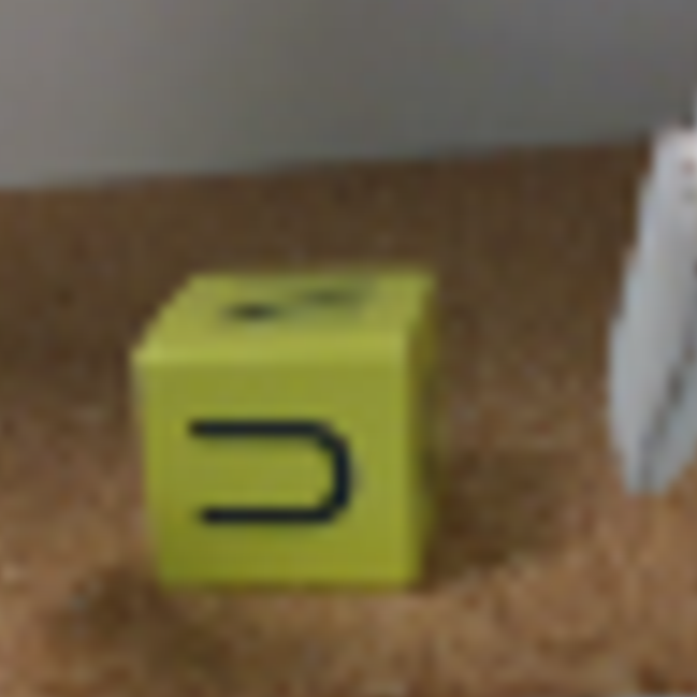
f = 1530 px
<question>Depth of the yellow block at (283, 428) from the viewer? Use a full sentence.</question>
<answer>The depth of the yellow block at (283, 428) is 190 millimeters.</answer>
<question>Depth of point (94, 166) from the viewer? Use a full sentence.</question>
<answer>The depth of point (94, 166) is 471 millimeters.</answer>
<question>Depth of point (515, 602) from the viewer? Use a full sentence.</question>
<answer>The depth of point (515, 602) is 192 millimeters.</answer>
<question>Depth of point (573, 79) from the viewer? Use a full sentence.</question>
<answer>The depth of point (573, 79) is 469 millimeters.</answer>
